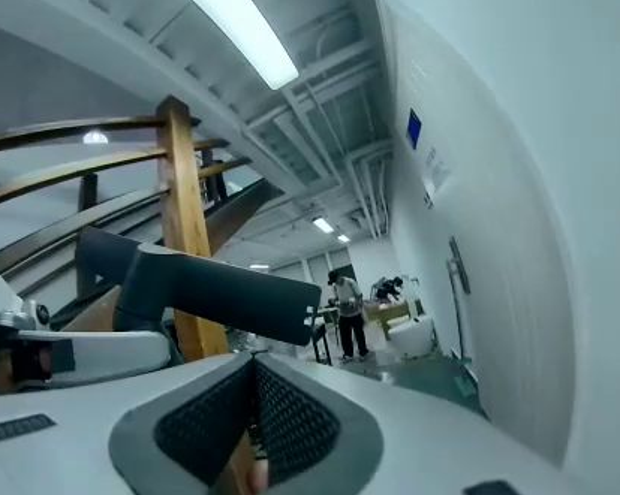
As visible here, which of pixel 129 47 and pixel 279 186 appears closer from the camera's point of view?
pixel 129 47

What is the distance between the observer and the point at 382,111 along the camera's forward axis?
6.567ft

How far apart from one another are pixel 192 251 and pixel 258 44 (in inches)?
43.62

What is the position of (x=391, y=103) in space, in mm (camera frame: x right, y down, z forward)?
(633, -1018, 1465)

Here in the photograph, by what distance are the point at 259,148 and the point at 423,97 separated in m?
1.380

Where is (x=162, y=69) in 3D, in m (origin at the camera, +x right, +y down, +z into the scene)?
(-0.783, -1.033, 0.874)

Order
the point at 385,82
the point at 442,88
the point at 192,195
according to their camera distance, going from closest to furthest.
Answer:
the point at 442,88
the point at 192,195
the point at 385,82

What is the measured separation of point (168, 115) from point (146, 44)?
0.488 metres

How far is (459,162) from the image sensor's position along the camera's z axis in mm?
934

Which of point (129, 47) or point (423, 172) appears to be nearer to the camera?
point (129, 47)

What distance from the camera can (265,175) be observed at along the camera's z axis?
92.63 inches

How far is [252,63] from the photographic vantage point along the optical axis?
0.978 meters

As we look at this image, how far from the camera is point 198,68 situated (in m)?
1.126

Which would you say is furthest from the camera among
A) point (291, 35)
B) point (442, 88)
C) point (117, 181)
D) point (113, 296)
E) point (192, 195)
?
point (117, 181)

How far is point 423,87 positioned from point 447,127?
0.229 metres

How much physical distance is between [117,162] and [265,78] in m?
0.957

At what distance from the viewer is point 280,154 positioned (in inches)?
97.53

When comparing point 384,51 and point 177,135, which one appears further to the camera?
point 384,51

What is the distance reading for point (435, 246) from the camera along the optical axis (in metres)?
1.922

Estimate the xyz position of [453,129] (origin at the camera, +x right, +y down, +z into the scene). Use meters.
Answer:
(0.632, -0.486, 0.852)

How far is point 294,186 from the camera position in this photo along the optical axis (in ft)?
9.233

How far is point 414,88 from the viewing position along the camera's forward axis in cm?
100.7

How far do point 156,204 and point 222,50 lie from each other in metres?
2.032
